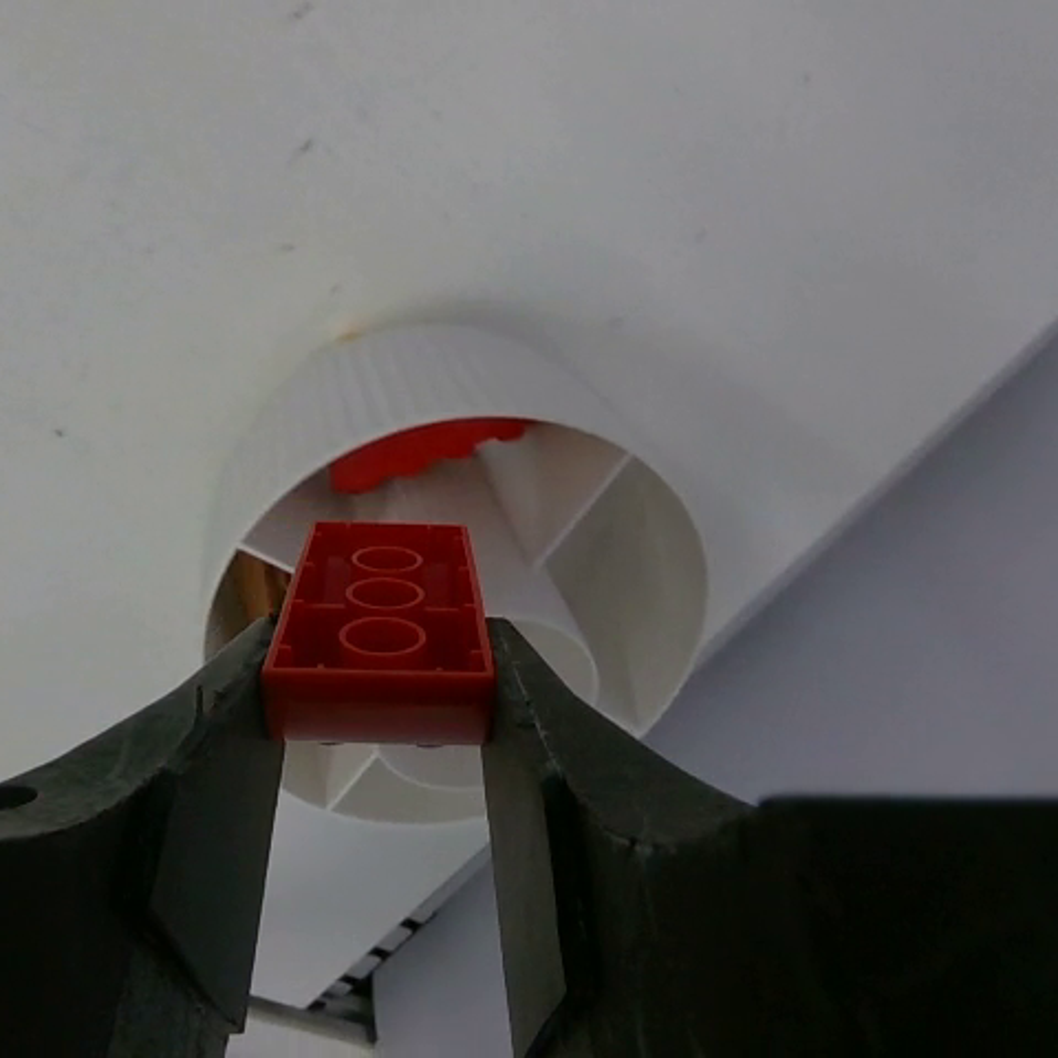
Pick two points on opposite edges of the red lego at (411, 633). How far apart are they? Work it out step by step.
Real span: about 3.2 cm
Endpoints: (276, 633), (486, 633)
Span in pixels = 486 - 276 = 210 px
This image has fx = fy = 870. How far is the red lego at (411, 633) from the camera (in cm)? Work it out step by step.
Distance = focal length * real span / span in pixels = 870 * 3.2 / 210 = 13.3 cm
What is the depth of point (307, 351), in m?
0.29
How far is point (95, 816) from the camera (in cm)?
6.5
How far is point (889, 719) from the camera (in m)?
0.35
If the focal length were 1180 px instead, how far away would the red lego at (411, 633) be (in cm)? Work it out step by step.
Distance = focal length * real span / span in pixels = 1180 * 3.2 / 210 = 18.0 cm
